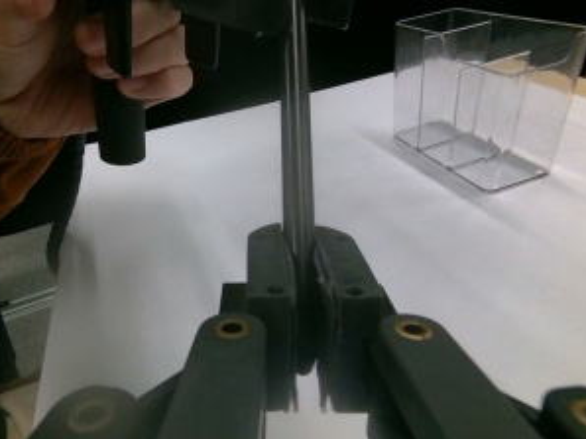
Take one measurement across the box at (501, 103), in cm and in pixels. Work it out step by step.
True size ~ 13.2 cm
Edge pixels: (393, 88), (566, 112)
Apparent size = sqrt((566 - 393)**2 + (112 - 88)**2) = 175 px
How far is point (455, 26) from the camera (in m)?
0.35
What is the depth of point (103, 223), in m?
0.36
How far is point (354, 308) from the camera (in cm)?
7.5
